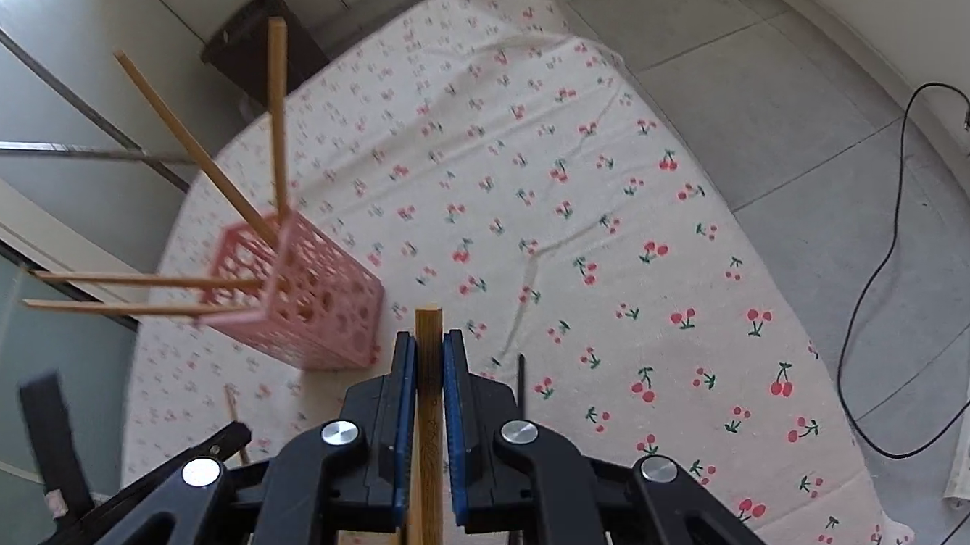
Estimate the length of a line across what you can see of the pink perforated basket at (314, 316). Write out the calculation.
True size ≈ 12.2 cm
Opposite edges: (215, 256), (378, 323)
Size in the image = √((378 − 215)² + (323 − 256)²) = 176 px
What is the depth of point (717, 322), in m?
0.20
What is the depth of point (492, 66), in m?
0.39
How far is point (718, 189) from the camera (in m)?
0.49
